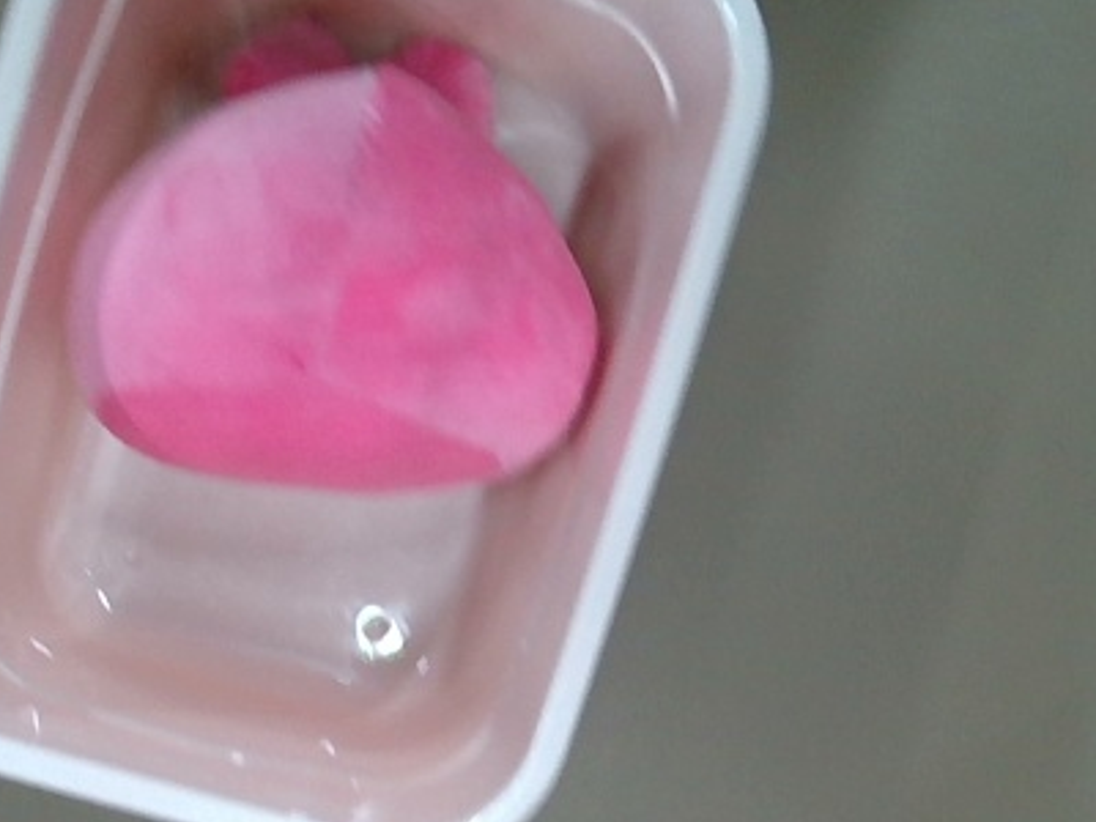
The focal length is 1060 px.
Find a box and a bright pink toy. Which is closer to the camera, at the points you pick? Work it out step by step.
Box: pixel (324, 678), depth: about 47.0 cm
Bright pink toy: pixel (330, 294), depth: about 33.6 cm
Comparison: 33.6 < 47.0
Closer: bright pink toy
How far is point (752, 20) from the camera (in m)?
0.335
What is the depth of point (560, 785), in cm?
49.6
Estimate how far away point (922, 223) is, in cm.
48.4
